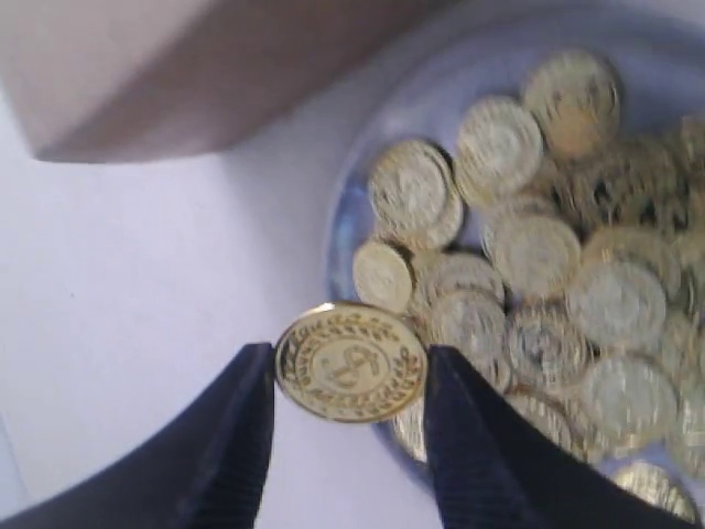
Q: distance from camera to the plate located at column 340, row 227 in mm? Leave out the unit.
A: 255
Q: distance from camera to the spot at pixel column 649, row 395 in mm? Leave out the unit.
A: 204
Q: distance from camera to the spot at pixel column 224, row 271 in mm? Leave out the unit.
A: 316
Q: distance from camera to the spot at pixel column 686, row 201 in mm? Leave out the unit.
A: 190
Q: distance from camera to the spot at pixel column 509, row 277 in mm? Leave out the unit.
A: 224
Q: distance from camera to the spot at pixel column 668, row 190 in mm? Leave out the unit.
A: 192
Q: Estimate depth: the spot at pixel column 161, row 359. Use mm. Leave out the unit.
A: 358
